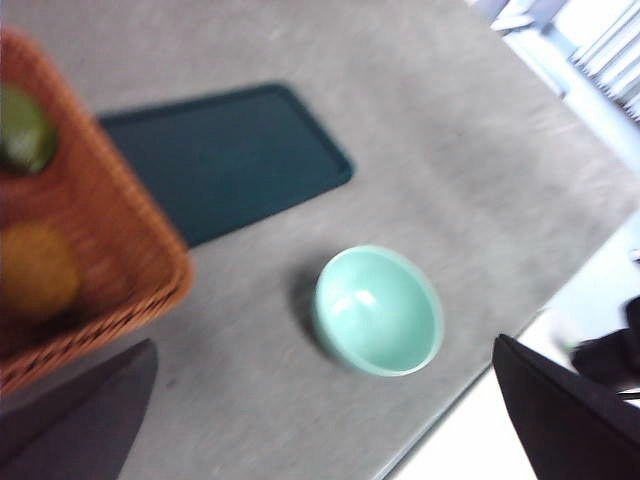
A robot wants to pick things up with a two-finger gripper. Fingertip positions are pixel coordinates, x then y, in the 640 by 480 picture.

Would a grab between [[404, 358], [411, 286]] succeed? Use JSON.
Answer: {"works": false, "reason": "finger_hits_object"}

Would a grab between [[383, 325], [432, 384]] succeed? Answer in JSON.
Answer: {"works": true}

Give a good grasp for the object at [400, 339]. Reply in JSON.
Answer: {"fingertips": [[328, 250], [359, 299]]}

